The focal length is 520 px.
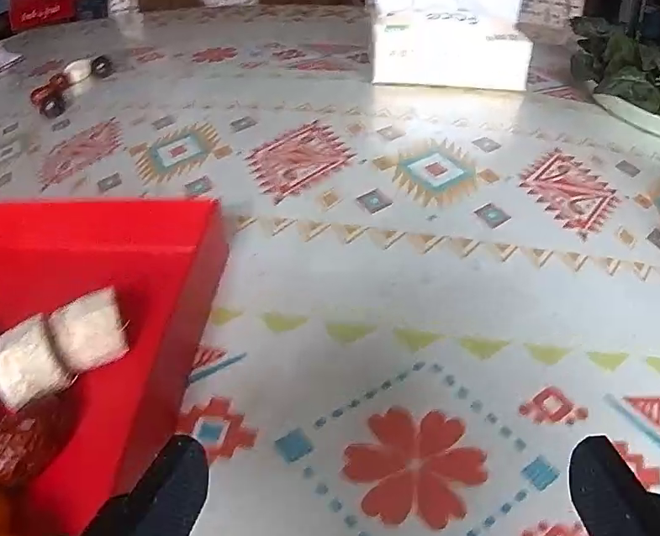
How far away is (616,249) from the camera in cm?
27.4

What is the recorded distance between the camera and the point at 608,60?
42.5cm

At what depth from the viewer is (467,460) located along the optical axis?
18.4 centimetres

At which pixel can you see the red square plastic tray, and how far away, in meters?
(54, 235), 0.275 meters

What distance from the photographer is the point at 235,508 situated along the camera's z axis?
0.173 m

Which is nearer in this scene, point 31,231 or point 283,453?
point 283,453

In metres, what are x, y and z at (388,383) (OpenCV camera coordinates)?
(0.024, 0.049, 0.213)

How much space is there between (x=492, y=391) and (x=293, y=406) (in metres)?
0.084

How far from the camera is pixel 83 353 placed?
0.669 ft

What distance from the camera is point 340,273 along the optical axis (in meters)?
0.263

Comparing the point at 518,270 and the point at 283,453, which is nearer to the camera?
the point at 283,453

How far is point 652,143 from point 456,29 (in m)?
0.198

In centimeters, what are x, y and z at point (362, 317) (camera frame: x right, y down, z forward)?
(1.5, 2.3, 24.1)

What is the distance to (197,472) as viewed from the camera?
0.333ft

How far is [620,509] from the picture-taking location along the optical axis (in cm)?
7.5

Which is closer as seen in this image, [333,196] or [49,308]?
[49,308]

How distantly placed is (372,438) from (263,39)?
19.71 inches

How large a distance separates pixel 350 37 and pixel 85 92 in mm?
299
